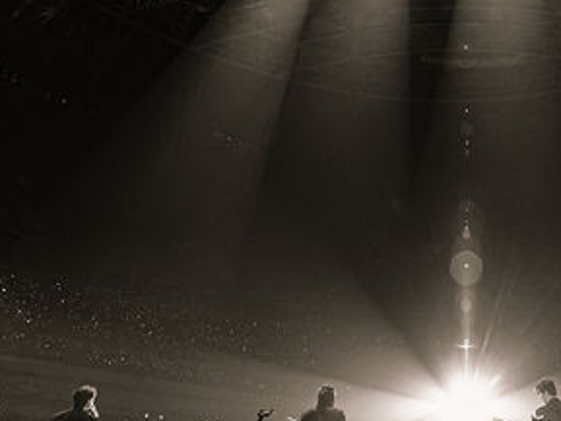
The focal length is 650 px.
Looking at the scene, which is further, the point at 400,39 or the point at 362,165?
the point at 362,165

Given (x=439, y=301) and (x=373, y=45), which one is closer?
(x=373, y=45)

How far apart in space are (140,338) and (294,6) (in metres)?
6.08

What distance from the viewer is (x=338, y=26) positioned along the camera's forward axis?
990 cm

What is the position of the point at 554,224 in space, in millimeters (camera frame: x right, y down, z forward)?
(5023, 276, 11311)

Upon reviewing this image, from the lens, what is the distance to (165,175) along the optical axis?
11.9 m

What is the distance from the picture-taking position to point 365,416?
12.2m

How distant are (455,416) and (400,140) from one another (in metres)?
5.27

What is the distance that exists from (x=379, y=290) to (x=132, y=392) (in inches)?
176

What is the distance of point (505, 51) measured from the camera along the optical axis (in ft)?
32.5

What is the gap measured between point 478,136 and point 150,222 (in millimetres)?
5876

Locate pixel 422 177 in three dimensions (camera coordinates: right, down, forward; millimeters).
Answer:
(2630, -612, 11907)

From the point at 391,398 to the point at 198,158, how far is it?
18.5 feet

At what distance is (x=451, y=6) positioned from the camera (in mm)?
9371

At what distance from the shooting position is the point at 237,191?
480 inches

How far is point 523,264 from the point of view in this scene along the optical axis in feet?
38.1

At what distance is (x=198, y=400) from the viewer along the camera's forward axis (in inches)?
473

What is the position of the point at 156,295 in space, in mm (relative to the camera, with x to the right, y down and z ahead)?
(-1979, 1423, 11945)

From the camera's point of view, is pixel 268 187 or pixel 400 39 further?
pixel 268 187

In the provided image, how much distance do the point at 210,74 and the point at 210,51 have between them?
0.52m

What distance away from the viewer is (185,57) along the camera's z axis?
10.5 m
